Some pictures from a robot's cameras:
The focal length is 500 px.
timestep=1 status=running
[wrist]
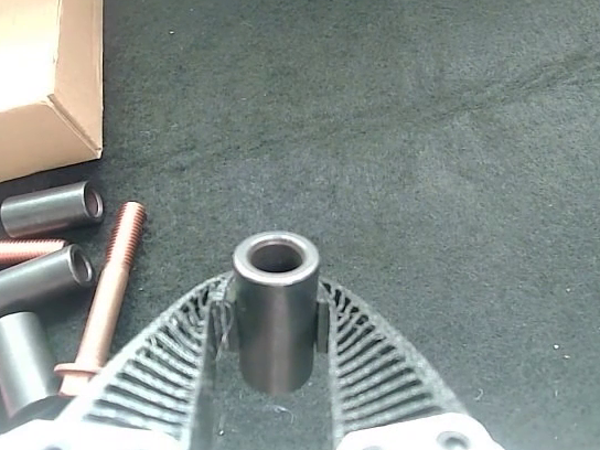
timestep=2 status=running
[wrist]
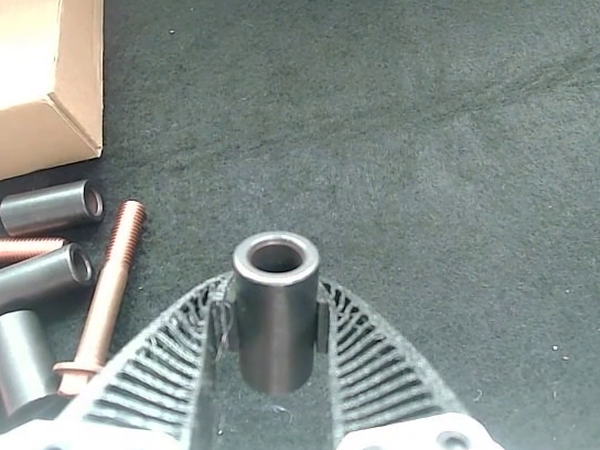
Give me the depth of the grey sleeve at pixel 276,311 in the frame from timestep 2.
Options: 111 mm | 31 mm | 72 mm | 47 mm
111 mm
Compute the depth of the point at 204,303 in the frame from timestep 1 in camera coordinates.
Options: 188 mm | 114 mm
114 mm
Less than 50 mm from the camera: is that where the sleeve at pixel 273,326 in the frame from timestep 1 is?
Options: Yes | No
No
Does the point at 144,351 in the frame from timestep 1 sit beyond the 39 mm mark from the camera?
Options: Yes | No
Yes
